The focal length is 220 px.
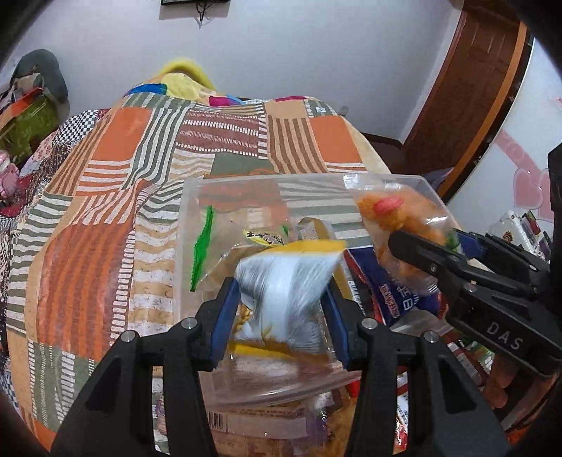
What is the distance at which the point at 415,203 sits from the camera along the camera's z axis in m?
0.11

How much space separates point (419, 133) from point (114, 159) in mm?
2264

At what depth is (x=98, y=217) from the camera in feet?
0.74

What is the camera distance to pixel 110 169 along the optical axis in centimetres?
32.2

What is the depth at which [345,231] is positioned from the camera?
23.2cm

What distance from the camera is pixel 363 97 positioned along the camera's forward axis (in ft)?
4.75

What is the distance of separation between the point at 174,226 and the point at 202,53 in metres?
1.29

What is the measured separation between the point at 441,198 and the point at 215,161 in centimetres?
126.5

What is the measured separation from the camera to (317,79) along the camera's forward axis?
125.9 centimetres

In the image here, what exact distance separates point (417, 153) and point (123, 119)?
2.22 metres

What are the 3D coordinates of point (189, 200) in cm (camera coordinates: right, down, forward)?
(-6.6, -1.9, 14.5)

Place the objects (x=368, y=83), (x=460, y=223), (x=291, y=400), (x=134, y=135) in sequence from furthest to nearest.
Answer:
(x=368, y=83), (x=460, y=223), (x=134, y=135), (x=291, y=400)

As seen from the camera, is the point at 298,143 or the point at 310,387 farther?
the point at 298,143

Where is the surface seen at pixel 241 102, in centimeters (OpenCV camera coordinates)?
(-12.6, -39.5, 59.5)

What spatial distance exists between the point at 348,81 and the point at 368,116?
1.408 ft

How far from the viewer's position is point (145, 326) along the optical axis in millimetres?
136

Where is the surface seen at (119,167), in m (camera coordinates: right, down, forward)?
(-0.325, -0.120, 0.333)

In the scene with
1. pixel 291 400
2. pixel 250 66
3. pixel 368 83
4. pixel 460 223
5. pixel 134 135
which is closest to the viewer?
pixel 291 400

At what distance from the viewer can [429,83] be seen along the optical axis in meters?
1.33

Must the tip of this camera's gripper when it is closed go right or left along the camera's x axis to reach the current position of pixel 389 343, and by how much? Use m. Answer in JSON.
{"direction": "right", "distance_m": 0.038}

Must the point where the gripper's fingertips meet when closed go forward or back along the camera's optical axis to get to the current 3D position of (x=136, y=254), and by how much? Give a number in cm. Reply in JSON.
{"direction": "forward", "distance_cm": 4.5}

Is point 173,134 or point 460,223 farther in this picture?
point 460,223

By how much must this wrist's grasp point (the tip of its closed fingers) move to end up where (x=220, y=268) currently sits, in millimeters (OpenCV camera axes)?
(-39, -8, 2)

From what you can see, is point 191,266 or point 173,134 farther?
point 173,134

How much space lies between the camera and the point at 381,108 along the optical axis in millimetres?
1568

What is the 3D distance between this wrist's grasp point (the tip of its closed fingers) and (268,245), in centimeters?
2.7

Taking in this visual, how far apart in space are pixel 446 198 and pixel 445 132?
839 mm
